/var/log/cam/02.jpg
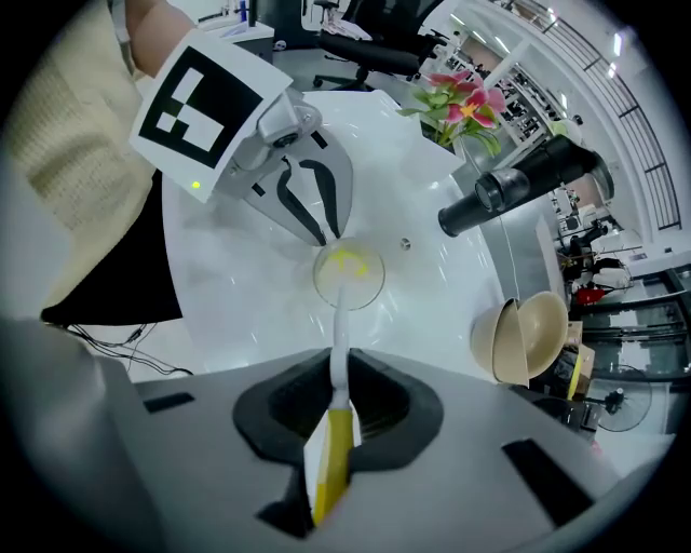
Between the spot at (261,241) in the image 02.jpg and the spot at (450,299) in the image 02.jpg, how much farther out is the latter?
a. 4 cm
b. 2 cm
a
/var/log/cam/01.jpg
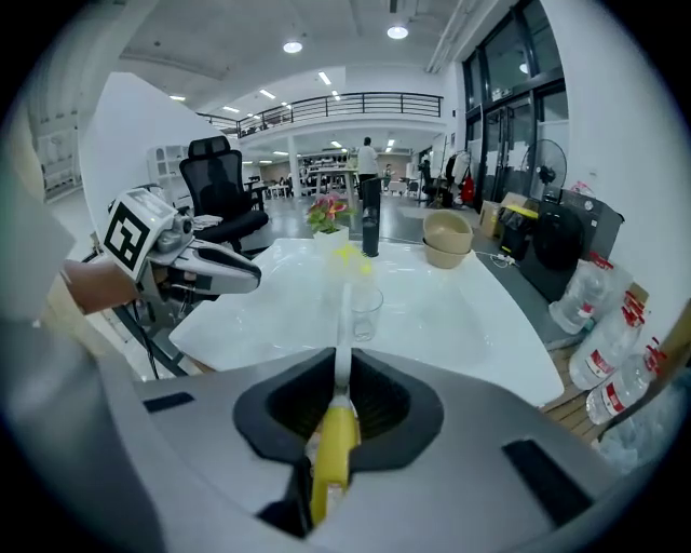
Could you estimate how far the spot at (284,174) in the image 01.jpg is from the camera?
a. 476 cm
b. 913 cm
a
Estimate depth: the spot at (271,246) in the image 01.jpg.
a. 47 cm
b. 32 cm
a
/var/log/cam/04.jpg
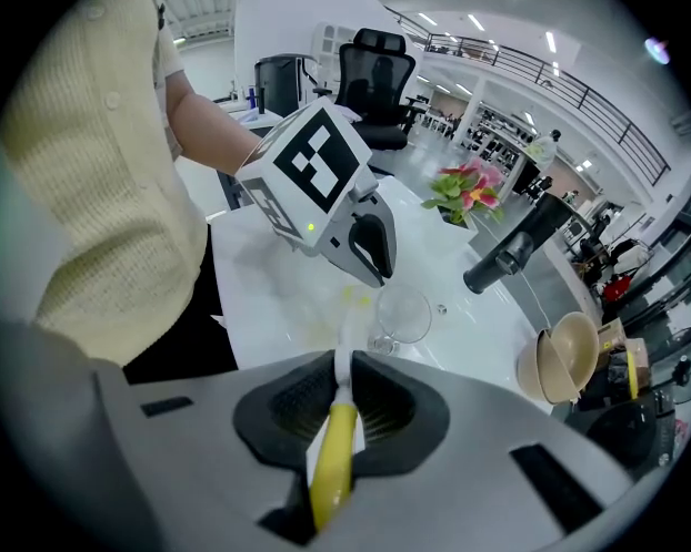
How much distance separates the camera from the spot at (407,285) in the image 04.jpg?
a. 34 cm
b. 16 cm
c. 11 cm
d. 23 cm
d
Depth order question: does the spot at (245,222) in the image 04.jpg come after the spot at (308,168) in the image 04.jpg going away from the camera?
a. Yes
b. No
a
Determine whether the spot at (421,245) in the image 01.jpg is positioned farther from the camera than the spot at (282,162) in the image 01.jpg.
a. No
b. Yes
a
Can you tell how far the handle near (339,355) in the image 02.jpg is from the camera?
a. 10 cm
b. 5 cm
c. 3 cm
a
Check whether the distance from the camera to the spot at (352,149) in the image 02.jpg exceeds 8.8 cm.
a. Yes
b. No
a
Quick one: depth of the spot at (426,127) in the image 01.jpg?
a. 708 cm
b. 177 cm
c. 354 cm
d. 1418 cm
c
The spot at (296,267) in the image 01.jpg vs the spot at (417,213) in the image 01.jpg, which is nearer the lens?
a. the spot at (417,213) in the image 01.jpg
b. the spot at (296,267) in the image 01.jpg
b
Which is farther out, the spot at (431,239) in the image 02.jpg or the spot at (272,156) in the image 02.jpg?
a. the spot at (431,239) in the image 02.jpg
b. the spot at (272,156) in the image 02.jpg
a
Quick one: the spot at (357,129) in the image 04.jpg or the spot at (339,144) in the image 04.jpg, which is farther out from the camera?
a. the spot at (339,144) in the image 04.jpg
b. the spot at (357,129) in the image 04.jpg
b
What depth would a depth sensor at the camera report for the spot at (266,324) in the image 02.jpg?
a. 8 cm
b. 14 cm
b
